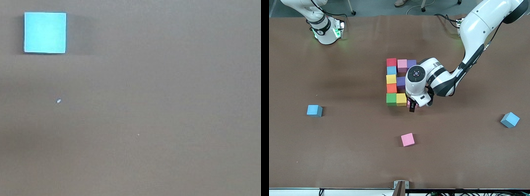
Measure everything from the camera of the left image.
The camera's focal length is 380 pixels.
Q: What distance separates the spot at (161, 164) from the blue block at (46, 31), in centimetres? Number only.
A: 30.3
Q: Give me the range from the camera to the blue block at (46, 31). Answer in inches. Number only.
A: 21.3
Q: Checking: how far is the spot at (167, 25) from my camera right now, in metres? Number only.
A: 0.625
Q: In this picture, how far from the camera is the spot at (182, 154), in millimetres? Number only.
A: 674
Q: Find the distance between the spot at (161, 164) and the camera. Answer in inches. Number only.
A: 26.5
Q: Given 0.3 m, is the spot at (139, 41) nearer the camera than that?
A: No
